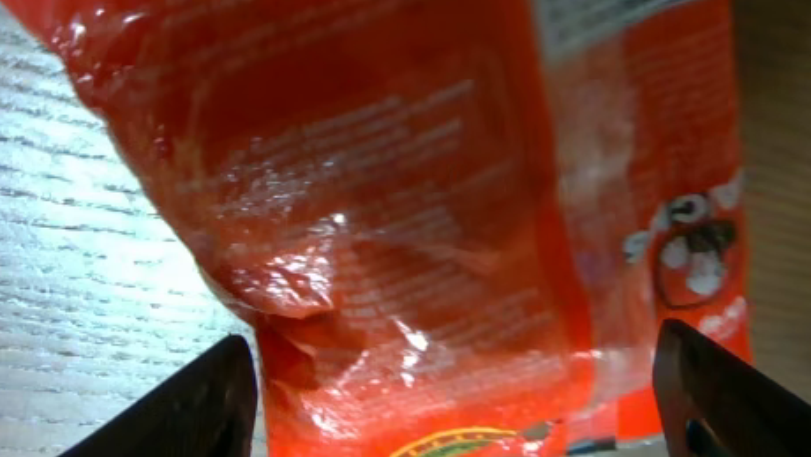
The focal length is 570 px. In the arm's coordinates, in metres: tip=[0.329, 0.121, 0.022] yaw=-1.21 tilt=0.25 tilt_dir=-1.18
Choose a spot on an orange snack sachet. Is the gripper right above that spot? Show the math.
Orange snack sachet: at (394, 44)
Going straight down, the gripper lands at: (437, 373)
Error right in the image ≈ -0.005 m
Error up in the image ≈ 0.054 m
Image right, in the arm's axes = (cos(yaw), sin(yaw)) = (cos(-1.21), sin(-1.21)) = (0.353, -0.936)
Image up, in the arm's axes = (-sin(yaw), cos(yaw)) = (0.936, 0.353)
Move = error right × image right + error up × image up = -0.005 × (0.353, -0.936) + 0.054 × (0.936, 0.353) = (0.049, 0.024) m
Target = tip + move = (0.329, 0.121) + (0.049, 0.024) = (0.378, 0.145) m
Distance to move = √(0.049² + 0.024²) = 0.055 m
Lined up (within 0.02 m)? 0.055 ≥ 0.02, so no
